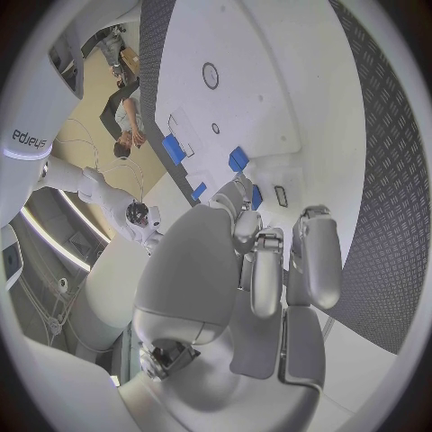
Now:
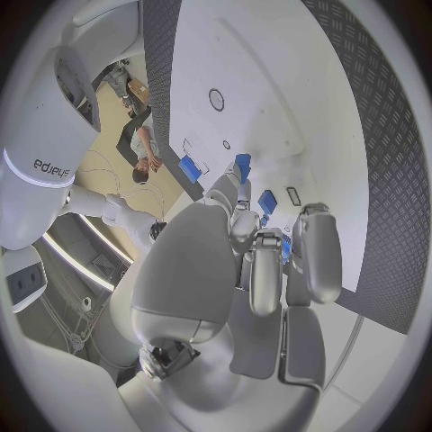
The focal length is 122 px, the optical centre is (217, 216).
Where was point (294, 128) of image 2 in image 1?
[294, 124]
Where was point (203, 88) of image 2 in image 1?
[197, 61]
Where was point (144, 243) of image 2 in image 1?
[119, 224]
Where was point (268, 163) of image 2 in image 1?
[259, 156]
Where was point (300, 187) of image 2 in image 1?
[289, 188]
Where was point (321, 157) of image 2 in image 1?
[318, 161]
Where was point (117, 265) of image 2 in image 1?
[94, 244]
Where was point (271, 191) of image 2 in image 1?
[258, 186]
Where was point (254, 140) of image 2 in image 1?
[246, 129]
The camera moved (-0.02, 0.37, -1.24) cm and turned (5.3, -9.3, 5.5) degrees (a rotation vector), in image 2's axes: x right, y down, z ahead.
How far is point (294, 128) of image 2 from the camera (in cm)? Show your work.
In image 1: (294, 124)
Lens distortion: too large to triangulate
Estimated depth ≈ 7.8 cm
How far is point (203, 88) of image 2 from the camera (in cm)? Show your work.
In image 1: (197, 61)
Lens distortion: too large to triangulate
Estimated depth ≈ 10.9 cm
